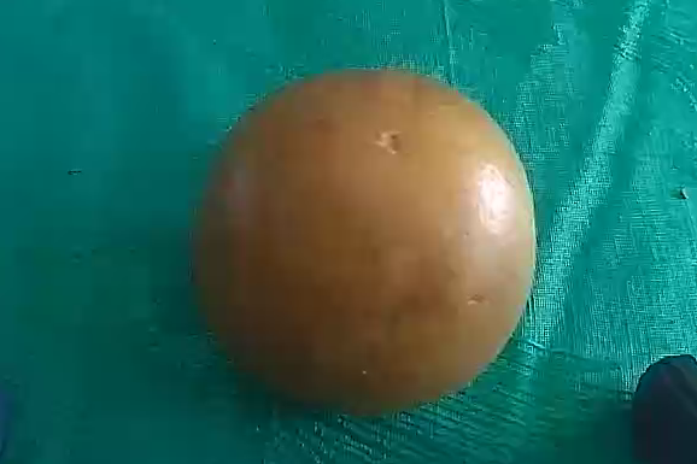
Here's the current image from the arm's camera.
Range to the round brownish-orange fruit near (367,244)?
Around 8.4 centimeters.
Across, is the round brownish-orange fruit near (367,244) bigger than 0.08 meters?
No.
